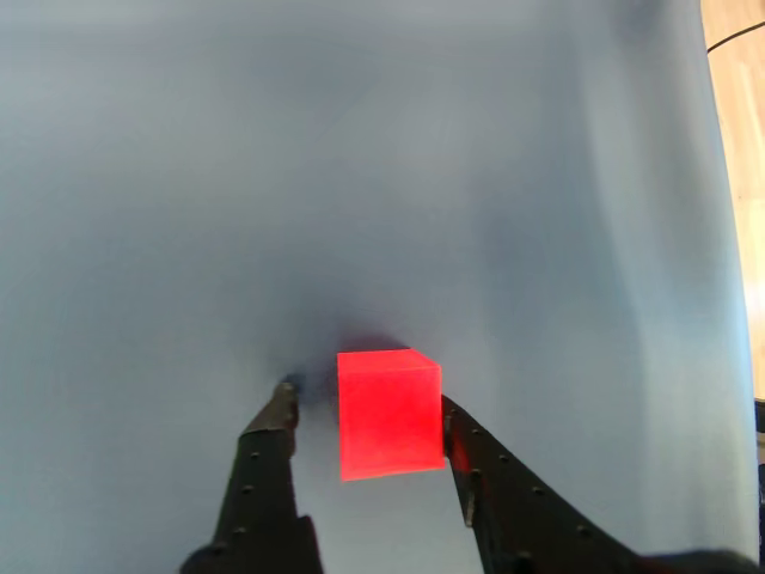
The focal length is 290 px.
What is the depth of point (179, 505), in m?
0.133
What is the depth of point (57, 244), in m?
0.124
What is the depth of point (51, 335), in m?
0.124
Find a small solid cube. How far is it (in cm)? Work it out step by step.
Position in the image: (390, 414)
Opposite edges: (338, 416), (441, 413)
Size in pixels = √((441 − 338)² + (416 − 413)²) = 103 px
Physical size ≈ 3.7 cm
Depth = focal length × physical size / size in pixels = 290 × 3.7 / 103 = 10.4 cm
